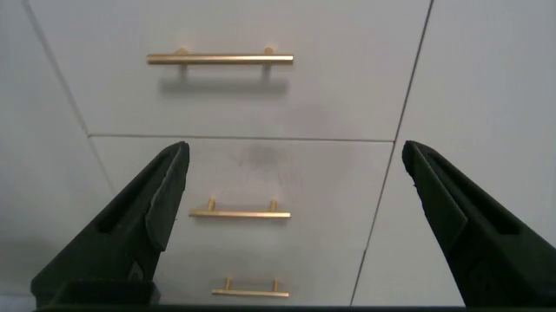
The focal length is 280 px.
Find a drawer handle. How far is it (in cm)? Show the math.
Location: (182, 57)
Endpoints: (147, 56), (293, 56)
Span in the image = 293 - 147 = 146 px
Real span ≈ 14.2 cm
Depth = focal length · real span / span in the image = 280 · 14.2 / 146 = 27.2 cm
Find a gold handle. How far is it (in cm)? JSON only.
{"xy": [197, 212], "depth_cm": 43.7}
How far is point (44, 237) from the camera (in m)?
0.540
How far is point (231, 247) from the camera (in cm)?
52.4
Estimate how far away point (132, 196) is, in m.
0.091
